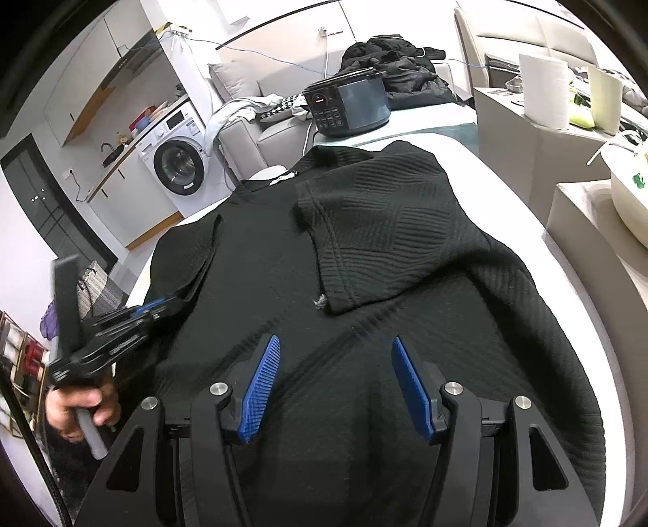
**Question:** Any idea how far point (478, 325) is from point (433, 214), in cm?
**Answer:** Around 12 centimeters

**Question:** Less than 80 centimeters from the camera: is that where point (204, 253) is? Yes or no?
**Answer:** Yes

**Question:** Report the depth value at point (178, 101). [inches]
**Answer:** Around 54 inches

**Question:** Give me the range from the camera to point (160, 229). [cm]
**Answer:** Around 247 centimeters

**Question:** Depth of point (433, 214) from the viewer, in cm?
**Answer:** Around 23 centimeters

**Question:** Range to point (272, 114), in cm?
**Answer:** Around 149 centimeters

